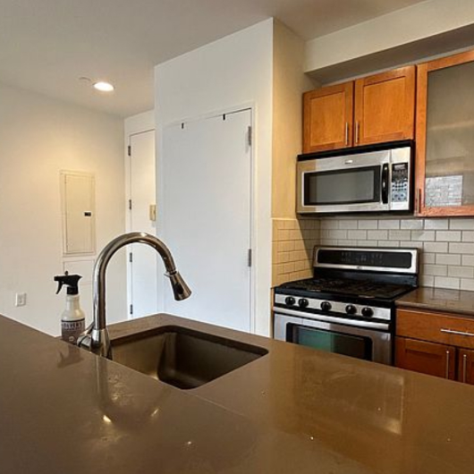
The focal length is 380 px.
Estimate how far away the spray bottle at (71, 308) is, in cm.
124.2
